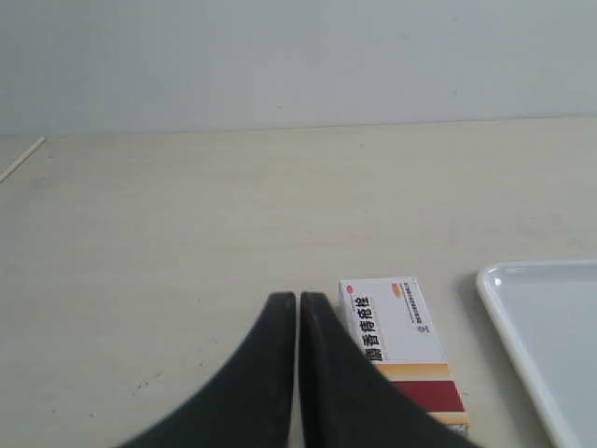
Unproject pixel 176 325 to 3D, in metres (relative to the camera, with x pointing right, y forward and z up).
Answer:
(-0.094, 0.363, -0.096)

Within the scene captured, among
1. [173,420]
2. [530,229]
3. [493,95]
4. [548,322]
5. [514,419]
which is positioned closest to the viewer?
[173,420]

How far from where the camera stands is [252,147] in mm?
622

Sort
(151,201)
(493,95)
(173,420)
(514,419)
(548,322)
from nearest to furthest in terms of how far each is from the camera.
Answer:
(173,420) < (514,419) < (548,322) < (151,201) < (493,95)

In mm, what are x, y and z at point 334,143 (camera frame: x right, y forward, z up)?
(51, 620, 81)

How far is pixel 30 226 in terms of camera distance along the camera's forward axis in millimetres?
490

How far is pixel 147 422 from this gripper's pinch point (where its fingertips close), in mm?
227

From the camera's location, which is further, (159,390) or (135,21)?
(135,21)

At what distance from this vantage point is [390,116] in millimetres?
651

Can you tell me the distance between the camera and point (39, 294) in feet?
1.315

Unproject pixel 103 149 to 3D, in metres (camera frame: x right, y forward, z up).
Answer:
(-0.269, 0.641, 0.074)

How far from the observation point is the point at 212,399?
0.229 ft

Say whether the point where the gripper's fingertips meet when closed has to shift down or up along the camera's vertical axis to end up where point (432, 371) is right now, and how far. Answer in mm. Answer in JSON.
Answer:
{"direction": "down", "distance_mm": 65}

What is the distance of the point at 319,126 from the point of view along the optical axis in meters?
0.661

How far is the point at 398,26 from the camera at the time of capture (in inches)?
22.60

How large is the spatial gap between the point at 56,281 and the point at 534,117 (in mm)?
628

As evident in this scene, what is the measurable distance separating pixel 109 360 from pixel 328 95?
0.433 metres

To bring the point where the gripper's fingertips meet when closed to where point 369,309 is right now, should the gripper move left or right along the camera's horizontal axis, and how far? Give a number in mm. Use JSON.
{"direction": "right", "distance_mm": 48}

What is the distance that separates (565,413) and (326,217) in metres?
0.260

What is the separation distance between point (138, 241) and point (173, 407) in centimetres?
19.8

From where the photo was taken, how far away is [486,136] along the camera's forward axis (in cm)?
61.2

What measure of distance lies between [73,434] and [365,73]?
50.7cm

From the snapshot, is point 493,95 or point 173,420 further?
point 493,95

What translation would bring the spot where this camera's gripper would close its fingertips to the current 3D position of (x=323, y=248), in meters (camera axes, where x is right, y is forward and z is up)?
(0.023, 0.314, -0.011)

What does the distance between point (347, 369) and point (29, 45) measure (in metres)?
0.655

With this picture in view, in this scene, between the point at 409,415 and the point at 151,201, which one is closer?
the point at 409,415

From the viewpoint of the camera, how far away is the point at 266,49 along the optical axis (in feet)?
1.938
